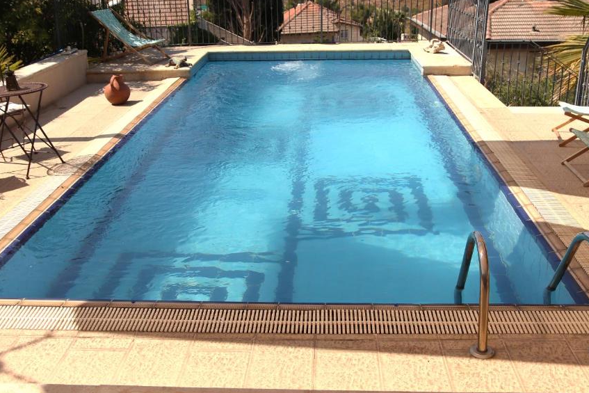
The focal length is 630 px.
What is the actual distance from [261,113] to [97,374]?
230 inches

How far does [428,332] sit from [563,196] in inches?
86.9

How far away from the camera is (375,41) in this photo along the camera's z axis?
40.9 ft

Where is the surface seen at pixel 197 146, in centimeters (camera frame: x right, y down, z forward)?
(-107, -55, 691)

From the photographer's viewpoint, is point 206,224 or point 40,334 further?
point 206,224

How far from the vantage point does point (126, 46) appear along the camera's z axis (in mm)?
10397

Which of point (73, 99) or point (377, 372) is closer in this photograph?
point (377, 372)

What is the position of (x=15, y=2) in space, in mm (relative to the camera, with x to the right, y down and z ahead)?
(-3911, -2721, 8756)

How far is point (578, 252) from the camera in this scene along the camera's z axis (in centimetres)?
384

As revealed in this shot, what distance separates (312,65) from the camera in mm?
11044

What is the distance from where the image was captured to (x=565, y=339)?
3.03 meters

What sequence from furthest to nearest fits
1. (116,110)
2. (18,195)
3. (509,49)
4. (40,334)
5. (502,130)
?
(509,49) > (116,110) > (502,130) > (18,195) > (40,334)

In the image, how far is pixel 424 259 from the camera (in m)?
4.50

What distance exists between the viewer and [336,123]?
774 cm

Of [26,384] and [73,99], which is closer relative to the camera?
[26,384]

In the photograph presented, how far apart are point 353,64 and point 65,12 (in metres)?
4.83

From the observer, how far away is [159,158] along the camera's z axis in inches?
254

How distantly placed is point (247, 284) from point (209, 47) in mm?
8604

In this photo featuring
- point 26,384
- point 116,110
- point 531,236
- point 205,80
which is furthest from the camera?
point 205,80

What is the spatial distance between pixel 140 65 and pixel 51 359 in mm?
7965

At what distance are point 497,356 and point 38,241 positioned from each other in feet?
10.4

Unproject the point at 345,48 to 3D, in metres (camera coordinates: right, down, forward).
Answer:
(0.93, -2.68, 11.38)

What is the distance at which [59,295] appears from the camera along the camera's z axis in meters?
3.97
